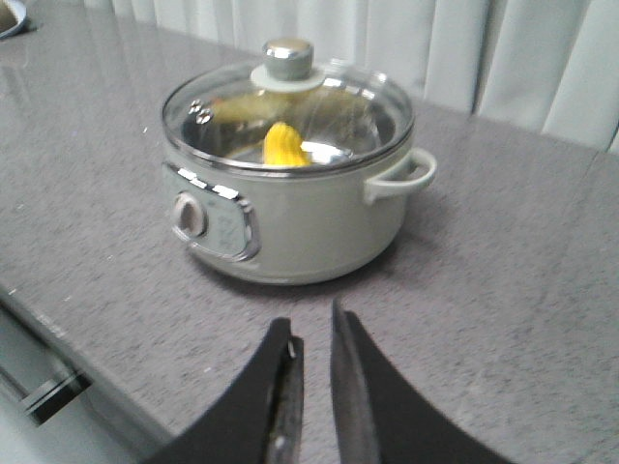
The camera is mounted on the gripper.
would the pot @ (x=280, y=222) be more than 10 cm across yes
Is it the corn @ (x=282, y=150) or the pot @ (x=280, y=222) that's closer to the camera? Should be the pot.
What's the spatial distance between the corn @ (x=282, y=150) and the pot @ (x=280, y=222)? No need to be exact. Roughly 5 in.
